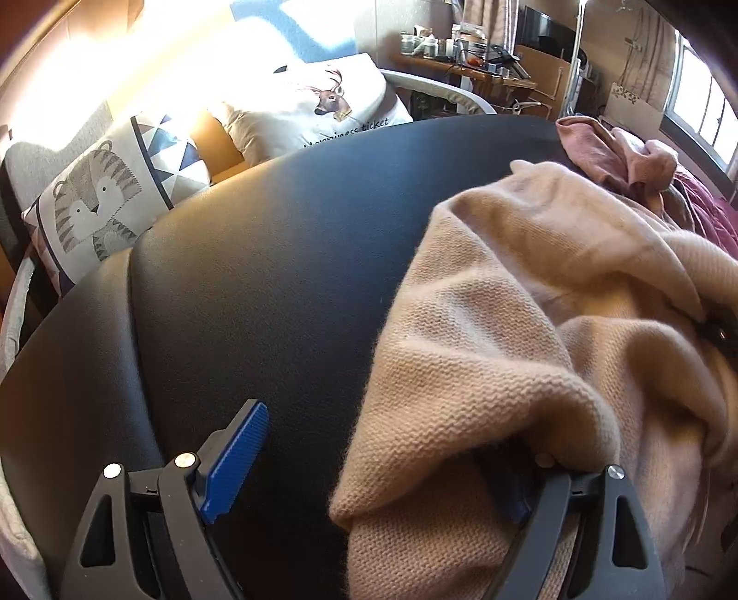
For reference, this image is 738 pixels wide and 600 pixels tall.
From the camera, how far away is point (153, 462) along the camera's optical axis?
0.115 m

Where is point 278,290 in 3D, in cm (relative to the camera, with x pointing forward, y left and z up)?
(17.6, 5.5, 1.8)

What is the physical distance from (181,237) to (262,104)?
1.648 ft

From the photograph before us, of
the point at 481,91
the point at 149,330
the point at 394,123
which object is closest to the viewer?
the point at 149,330

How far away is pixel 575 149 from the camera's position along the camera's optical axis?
0.296 m

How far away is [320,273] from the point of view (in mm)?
183

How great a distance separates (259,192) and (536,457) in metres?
0.284

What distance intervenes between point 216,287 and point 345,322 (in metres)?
0.099

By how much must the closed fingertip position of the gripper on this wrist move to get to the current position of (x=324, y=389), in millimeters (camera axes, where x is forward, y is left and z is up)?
(11, 20, -3)

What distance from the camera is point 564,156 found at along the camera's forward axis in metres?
0.315

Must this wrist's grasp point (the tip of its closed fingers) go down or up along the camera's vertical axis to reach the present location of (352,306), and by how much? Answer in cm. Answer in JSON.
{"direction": "up", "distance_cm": 4.2}

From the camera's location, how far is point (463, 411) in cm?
6.7

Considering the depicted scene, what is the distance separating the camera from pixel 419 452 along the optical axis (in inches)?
2.65

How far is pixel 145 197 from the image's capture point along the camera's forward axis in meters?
0.430

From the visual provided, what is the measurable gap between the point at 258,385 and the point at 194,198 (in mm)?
234

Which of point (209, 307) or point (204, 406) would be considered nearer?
point (204, 406)

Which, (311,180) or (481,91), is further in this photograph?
(481,91)

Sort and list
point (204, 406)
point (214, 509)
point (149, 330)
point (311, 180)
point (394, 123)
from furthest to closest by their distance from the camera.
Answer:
point (394, 123), point (311, 180), point (149, 330), point (204, 406), point (214, 509)

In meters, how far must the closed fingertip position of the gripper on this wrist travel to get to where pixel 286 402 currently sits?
0.042

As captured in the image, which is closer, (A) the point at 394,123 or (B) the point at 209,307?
(B) the point at 209,307

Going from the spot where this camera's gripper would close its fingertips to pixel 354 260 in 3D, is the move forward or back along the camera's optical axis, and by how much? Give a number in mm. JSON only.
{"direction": "forward", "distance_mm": 57}

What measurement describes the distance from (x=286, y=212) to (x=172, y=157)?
0.493 meters

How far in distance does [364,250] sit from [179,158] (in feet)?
1.883

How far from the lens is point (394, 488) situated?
69 millimetres

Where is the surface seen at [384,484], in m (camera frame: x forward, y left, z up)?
(0.069, -0.006, -0.047)

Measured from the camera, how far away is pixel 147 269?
7.66 inches

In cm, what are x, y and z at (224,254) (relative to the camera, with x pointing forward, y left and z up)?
(19.6, 10.8, 5.0)
